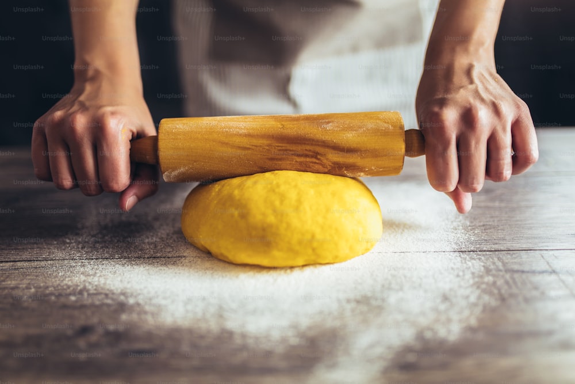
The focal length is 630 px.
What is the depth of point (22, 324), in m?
0.476
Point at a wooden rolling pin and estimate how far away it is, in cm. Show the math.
Pixel: (279, 146)
Endpoints: (130, 153), (422, 141)
Span in the image = sqrt((422 - 130)^2 + (153 - 141)^2) = 292 px
True span ≈ 25.7 cm
Distance from the camera = focal length * true span / span in the image = 630 * 25.7 / 292 = 55.4 cm
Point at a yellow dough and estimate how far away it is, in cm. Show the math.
Pixel: (283, 219)
Endpoints: (181, 219), (380, 219)
Span in the image = 380 - 181 = 199 px
True span ≈ 16.6 cm
Distance from the camera = focal length * true span / span in the image = 630 * 16.6 / 199 = 52.6 cm
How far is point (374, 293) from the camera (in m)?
0.497
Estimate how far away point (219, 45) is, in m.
0.754
